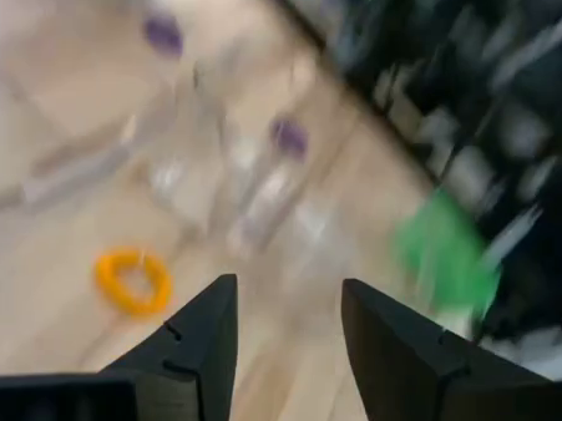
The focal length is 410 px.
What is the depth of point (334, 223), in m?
0.387
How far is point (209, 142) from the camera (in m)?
0.340
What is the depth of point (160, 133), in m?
0.313
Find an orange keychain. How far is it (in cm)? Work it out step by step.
Pixel: (119, 259)
Edges: (96, 262), (168, 298)
Apparent span = sqrt((168 - 96)^2 + (298 - 262)^2) = 80 px
Physical span: about 5.0 cm
Depth = focal length * physical span / apparent span = 410 * 5.0 / 80 = 25.6 cm
